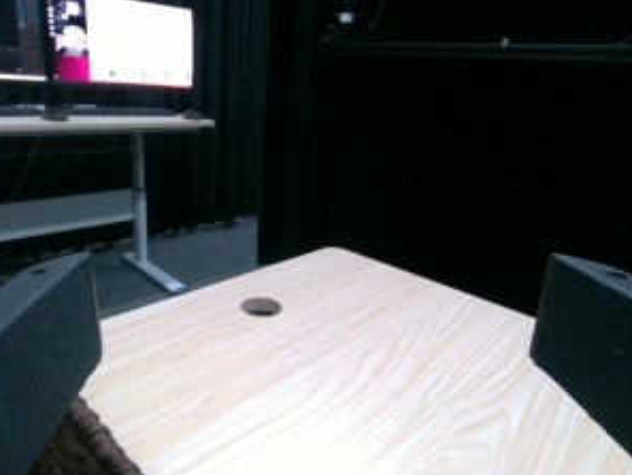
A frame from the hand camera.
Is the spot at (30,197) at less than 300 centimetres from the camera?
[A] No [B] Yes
B
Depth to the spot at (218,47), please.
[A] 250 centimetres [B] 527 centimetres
A
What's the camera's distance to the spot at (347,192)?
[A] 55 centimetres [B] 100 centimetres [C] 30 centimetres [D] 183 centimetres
D
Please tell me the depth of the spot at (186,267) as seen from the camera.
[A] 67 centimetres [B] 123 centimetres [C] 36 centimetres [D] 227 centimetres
D
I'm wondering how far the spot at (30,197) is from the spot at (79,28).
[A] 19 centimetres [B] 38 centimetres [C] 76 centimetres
C
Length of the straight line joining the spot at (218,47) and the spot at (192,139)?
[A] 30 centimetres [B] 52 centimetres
B
